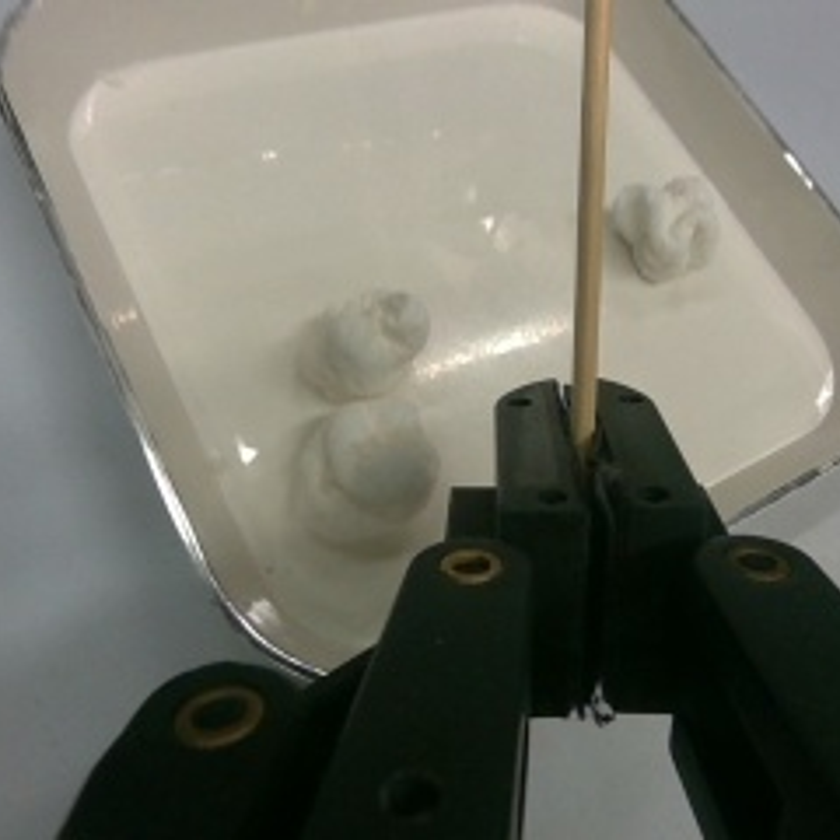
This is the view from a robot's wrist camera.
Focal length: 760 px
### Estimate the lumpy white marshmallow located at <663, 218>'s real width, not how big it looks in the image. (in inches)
0.8 in

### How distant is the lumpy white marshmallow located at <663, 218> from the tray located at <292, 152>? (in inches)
3.2 in

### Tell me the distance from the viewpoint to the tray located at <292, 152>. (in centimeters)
16.2 cm

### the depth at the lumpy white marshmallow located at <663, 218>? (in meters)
0.163 m

